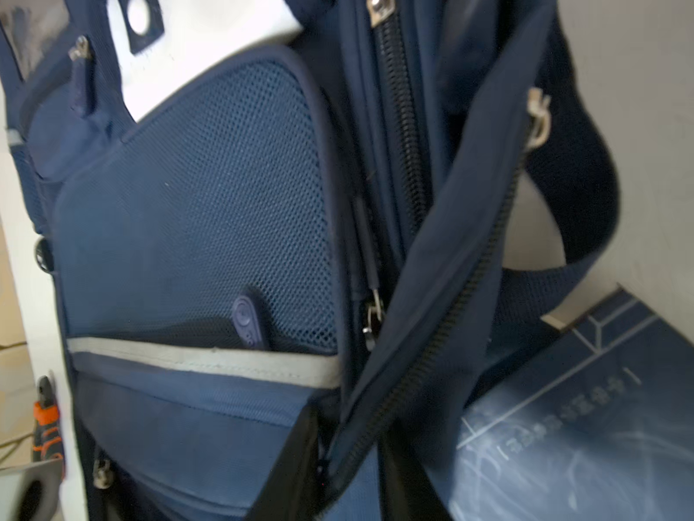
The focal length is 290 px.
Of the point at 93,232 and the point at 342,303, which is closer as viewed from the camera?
the point at 342,303

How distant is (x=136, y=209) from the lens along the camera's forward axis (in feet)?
0.468

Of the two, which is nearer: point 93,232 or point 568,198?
point 568,198

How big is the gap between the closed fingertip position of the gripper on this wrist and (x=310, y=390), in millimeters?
15

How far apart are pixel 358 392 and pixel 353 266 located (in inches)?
1.35

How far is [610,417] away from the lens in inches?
3.50

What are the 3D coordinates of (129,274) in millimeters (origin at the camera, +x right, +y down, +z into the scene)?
(-117, 7, 155)

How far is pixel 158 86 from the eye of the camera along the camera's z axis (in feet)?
0.404

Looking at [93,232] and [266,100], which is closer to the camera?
[266,100]

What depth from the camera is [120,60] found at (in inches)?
5.29

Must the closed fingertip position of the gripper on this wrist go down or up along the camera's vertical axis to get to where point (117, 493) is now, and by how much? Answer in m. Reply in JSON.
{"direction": "down", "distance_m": 0.098}

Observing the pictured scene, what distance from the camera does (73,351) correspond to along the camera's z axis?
199mm

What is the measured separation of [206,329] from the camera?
12.3 centimetres

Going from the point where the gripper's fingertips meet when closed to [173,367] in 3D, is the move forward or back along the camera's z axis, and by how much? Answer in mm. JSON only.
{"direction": "forward", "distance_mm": 34}

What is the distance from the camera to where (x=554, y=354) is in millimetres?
95

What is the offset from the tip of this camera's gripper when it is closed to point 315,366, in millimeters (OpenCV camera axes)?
(-10, -16, 4)

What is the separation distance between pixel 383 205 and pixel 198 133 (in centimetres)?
7.7

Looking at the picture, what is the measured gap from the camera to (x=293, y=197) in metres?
0.095

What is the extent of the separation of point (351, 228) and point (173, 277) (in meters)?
0.094

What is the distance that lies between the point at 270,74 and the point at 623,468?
154 millimetres

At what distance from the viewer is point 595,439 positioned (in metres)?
0.091

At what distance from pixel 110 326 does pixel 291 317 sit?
142 mm

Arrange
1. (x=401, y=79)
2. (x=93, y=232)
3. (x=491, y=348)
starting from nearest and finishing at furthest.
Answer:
(x=401, y=79) < (x=491, y=348) < (x=93, y=232)

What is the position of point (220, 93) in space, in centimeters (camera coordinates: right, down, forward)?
(-4.4, -5.5, 10.1)

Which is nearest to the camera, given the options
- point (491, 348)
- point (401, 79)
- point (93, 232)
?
point (401, 79)

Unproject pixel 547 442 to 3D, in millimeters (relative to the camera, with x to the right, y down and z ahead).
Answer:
(66, 56, 98)

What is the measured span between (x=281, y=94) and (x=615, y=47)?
0.345 ft
